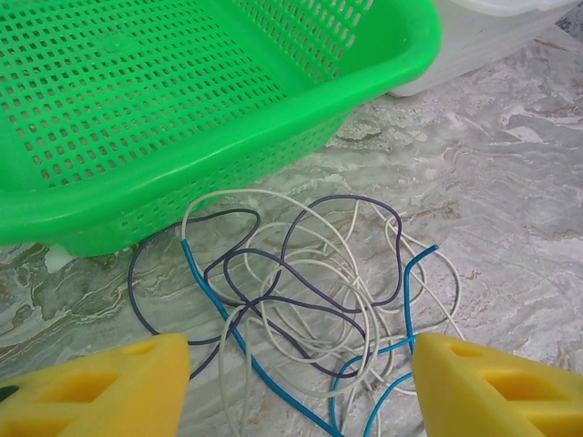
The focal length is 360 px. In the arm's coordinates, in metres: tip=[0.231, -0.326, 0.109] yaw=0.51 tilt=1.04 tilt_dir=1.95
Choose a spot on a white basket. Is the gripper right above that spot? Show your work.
White basket: pixel (485, 31)
Where the gripper would land: (259, 396)
Error right in the picture ~ 0.120 m
Error up in the picture ~ 0.201 m
Picture right, in the arm's axes = (cos(yaw), sin(yaw)) = (cos(0.51), sin(0.51)) = (0.873, 0.488)
Picture up, in the arm's axes = (-sin(yaw), cos(yaw)) = (-0.488, 0.873)
Move = error right * picture right + error up * picture up = 0.120 * (0.873, 0.488) + 0.201 * (-0.488, 0.873) = (0.007, 0.234) m
Target = tip + move = (0.231, -0.326) + (0.007, 0.234) = (0.238, -0.092) m
Length of the move = sqrt(0.007**2 + 0.234**2) = 0.234 m
Lined up (within 0.02 m)? 0.234 >= 0.02, so no
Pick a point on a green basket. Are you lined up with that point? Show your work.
Green basket: pixel (144, 105)
Where the gripper would land: (259, 396)
Error right in the picture ~ -0.089 m
Error up in the picture ~ 0.172 m
Picture right, in the arm's axes = (cos(yaw), sin(yaw)) = (cos(0.51), sin(0.51)) = (0.873, 0.488)
Picture up, in the arm's axes = (-sin(yaw), cos(yaw)) = (-0.488, 0.873)
Move = error right * picture right + error up * picture up = -0.089 * (0.873, 0.488) + 0.172 * (-0.488, 0.873) = (-0.162, 0.107) m
Target = tip + move = (0.231, -0.326) + (-0.162, 0.107) = (0.069, -0.219) m
Length of the move = sqrt((-0.162)**2 + 0.107**2) = 0.194 m
Lined up (within 0.02 m)? 0.194 >= 0.02, so no
